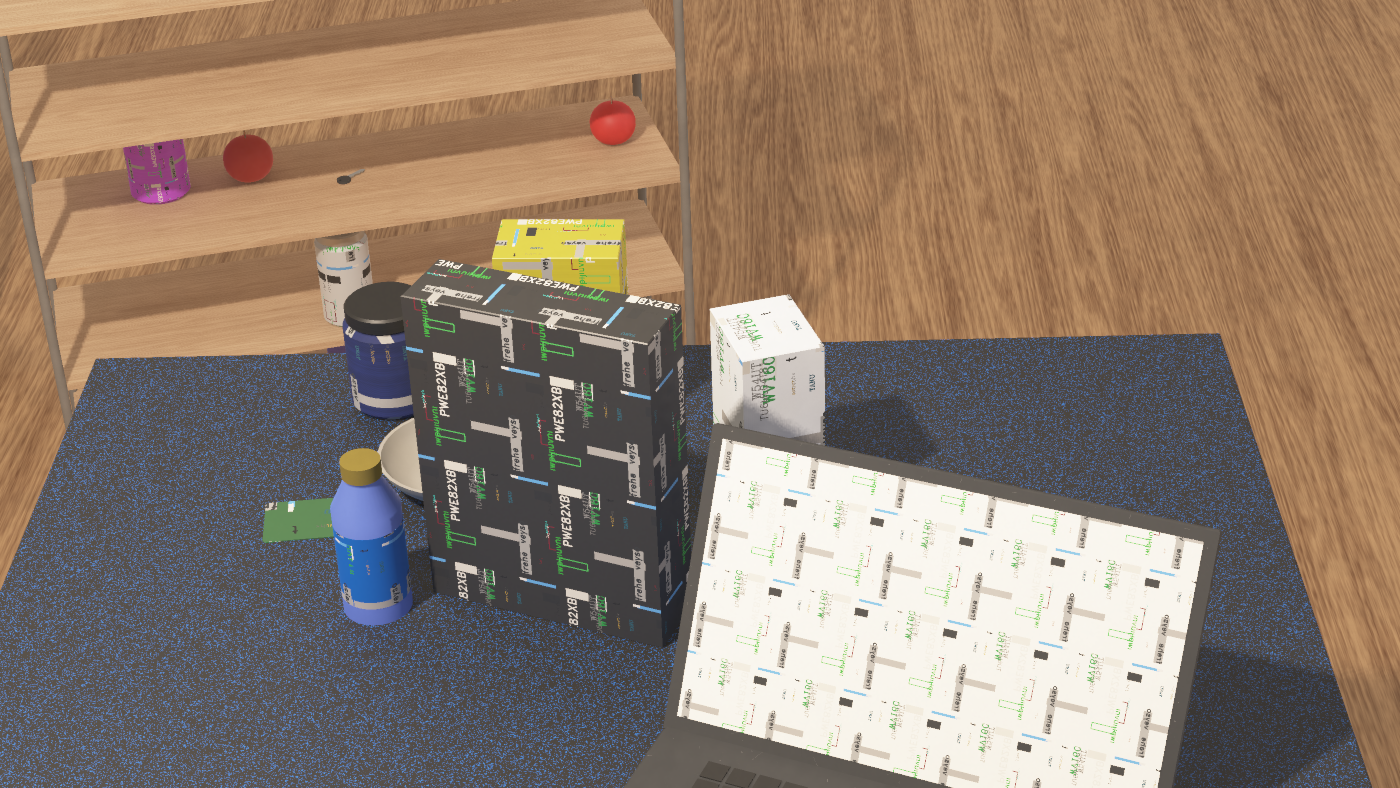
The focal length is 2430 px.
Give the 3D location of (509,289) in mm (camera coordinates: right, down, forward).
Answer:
(-135, -74, 1715)

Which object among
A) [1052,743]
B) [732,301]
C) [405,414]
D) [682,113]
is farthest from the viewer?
[732,301]

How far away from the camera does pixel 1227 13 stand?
4835mm

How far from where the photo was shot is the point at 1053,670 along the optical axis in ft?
5.22

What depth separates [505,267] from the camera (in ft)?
6.38

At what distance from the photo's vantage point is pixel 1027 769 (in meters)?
1.60

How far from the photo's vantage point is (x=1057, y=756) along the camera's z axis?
1.59 metres

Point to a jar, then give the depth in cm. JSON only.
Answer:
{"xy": [377, 351], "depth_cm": 201.8}

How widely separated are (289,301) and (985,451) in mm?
1540

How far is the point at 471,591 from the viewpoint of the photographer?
1.84m

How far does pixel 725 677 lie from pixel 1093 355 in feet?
1.94

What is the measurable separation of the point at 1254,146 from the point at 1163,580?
9.590 ft

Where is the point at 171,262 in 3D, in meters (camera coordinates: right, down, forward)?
(-0.894, -0.222, 4.105)

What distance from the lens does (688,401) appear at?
6.792ft

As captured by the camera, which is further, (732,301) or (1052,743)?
(732,301)

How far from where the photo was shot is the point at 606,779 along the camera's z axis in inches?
65.67

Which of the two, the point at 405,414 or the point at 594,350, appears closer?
the point at 594,350

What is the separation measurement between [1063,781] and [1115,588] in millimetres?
133
